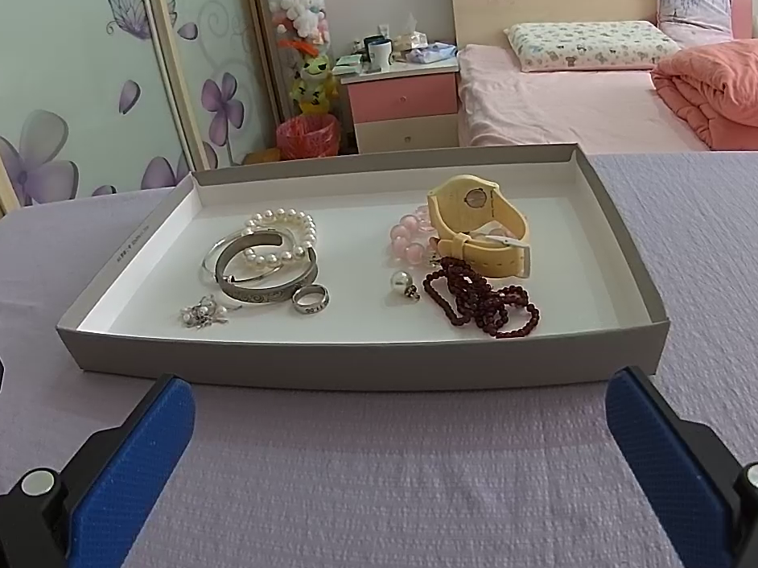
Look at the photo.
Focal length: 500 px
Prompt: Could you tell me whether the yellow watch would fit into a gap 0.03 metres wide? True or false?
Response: False

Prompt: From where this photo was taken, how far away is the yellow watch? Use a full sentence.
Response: From where the picture was taken, the yellow watch is about 0.315 metres away.

